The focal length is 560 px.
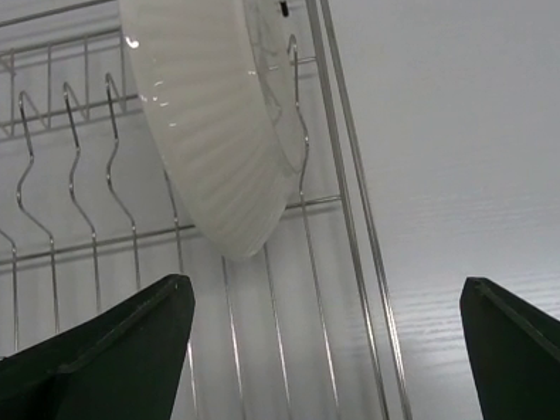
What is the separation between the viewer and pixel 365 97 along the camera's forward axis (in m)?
0.417

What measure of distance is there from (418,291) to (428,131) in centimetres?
11.7

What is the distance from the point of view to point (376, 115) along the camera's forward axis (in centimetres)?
41.1

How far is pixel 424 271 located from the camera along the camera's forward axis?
0.374 meters

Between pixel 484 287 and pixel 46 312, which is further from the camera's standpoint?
pixel 46 312

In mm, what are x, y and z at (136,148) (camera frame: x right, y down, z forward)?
(-109, -47, 441)

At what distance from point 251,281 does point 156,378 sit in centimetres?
27.2

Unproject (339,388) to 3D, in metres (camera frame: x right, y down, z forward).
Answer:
(0.039, 0.117, 0.365)

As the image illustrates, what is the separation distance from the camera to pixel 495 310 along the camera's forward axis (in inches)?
4.57

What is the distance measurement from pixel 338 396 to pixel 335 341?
36mm

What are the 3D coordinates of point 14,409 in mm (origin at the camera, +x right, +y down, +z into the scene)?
(-33, 25, 72)

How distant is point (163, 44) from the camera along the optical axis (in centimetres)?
22.6

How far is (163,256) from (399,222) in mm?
171

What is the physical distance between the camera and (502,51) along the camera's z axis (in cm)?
40.6

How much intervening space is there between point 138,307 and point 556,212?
0.331 metres

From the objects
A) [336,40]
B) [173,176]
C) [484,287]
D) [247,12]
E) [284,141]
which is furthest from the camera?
[336,40]

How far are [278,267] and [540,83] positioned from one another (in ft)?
0.769

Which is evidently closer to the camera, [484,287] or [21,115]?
[484,287]

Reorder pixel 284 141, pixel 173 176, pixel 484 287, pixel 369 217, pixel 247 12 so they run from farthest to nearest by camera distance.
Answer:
pixel 369 217 → pixel 284 141 → pixel 247 12 → pixel 173 176 → pixel 484 287

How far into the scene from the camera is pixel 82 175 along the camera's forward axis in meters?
0.443

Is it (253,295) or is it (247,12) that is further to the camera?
(253,295)

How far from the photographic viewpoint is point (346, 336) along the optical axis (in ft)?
1.221

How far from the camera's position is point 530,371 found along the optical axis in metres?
0.094
